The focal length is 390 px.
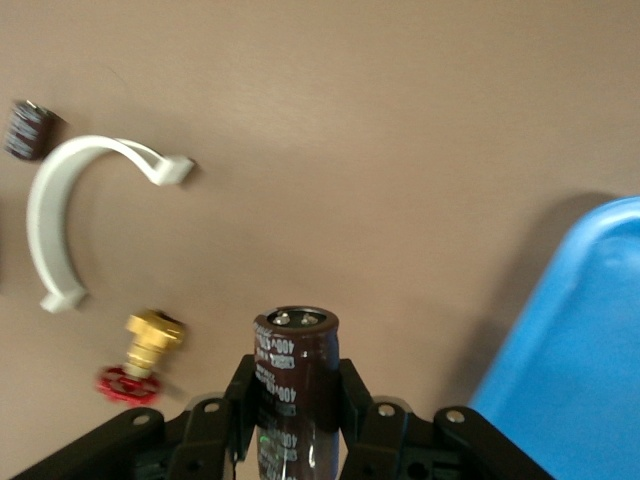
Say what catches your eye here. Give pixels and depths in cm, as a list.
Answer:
- dark brown cylindrical capacitor (295, 384): 12.9 cm

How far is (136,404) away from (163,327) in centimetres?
6.6

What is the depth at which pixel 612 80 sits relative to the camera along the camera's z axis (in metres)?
0.224

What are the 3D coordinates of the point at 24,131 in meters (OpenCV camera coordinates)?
(-0.258, -0.097, 0.332)

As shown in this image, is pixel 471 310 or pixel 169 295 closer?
pixel 471 310

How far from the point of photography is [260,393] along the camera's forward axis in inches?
5.46

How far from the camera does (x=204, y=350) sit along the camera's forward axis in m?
0.334

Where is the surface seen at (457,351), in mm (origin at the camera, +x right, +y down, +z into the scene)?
(94, 75, 270)

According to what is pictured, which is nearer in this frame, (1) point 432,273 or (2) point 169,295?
(1) point 432,273

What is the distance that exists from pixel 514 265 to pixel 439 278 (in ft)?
0.158

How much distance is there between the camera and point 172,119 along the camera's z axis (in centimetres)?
31.5

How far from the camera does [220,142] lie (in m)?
0.304

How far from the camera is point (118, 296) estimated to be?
0.355 meters

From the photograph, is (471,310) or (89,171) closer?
(471,310)

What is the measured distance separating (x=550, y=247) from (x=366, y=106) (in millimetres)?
152

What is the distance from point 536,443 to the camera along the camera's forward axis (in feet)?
0.852

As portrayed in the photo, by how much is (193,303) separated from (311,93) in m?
0.196

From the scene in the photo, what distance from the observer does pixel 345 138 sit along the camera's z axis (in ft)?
0.901
